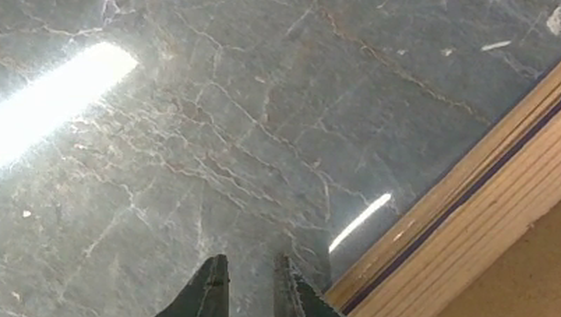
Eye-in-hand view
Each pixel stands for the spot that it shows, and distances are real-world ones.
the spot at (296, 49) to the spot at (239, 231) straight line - 5.6 centimeters
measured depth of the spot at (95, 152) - 18.2 centimeters
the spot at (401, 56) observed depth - 17.5 centimeters
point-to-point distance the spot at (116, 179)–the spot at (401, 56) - 9.1 centimeters
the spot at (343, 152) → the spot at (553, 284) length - 6.8 centimeters
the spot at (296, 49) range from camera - 17.7 centimeters
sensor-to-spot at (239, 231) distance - 17.8 centimeters
